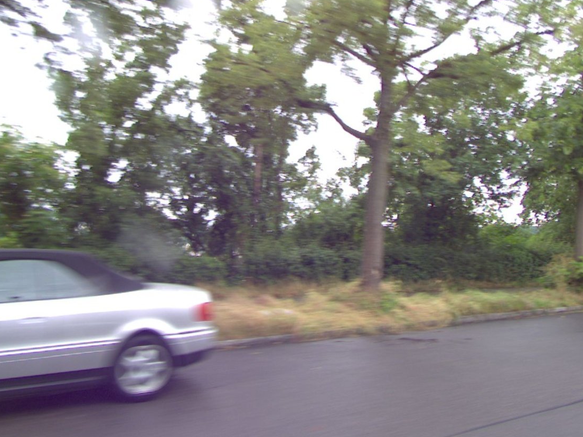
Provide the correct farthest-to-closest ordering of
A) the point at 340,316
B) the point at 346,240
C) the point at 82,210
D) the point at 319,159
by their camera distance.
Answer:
the point at 319,159 > the point at 346,240 > the point at 82,210 > the point at 340,316

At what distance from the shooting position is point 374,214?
10.3 meters

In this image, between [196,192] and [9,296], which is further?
[196,192]

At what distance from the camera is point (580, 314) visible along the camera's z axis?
11.3 meters

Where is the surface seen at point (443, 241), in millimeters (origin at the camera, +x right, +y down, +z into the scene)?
(5349, 810, 19091)

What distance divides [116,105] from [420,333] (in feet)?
25.7

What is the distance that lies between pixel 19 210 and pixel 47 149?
5.07ft

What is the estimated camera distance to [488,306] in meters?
11.2

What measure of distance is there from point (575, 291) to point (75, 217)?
486 inches

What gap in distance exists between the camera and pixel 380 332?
8964 millimetres

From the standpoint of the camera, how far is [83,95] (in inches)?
322

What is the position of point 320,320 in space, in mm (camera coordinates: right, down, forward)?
(453, 1591, 8500)

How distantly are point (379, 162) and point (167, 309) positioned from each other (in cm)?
650

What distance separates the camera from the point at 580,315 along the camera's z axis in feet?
36.4

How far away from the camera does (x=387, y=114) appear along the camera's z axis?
10.6 meters

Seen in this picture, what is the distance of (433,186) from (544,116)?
12.4 ft

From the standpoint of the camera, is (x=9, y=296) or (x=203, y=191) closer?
(x=9, y=296)

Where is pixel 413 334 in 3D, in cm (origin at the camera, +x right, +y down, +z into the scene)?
(187, 175, 831)

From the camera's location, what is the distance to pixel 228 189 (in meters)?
18.3

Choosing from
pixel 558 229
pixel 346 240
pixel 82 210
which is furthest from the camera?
pixel 558 229

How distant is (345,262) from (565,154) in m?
6.59

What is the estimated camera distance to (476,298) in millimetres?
11182
